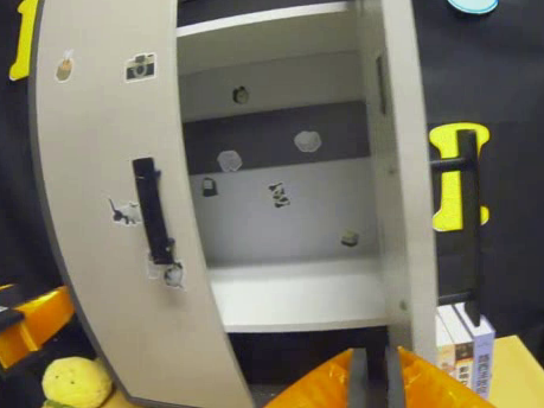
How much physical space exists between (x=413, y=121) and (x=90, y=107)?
392 millimetres

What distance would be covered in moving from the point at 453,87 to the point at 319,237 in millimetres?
497

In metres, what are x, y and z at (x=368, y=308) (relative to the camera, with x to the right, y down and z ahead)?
(0.129, 0.170, 0.506)

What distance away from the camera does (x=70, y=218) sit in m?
0.428

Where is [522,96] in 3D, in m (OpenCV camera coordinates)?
(0.596, -0.298, 0.739)

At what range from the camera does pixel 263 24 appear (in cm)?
44.6

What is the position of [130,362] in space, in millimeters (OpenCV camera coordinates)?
(-218, 255, 482)

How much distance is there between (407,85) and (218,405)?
1.781 ft

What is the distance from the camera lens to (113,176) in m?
0.424

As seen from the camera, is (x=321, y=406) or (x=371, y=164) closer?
(x=321, y=406)

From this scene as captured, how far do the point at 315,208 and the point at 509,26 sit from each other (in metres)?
0.698

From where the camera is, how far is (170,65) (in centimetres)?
41.0

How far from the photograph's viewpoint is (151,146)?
423 mm

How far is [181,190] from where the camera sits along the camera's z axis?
433mm

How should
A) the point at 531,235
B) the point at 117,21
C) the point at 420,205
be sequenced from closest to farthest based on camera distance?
the point at 420,205, the point at 117,21, the point at 531,235

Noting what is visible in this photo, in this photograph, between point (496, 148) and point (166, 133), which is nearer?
point (166, 133)

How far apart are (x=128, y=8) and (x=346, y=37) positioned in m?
0.333

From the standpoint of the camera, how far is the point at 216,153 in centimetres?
73.4

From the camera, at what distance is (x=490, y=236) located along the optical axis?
838mm

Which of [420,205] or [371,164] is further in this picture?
[371,164]

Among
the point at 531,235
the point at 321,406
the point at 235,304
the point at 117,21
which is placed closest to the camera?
the point at 321,406

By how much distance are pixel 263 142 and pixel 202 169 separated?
141mm

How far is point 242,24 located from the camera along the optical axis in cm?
43.7
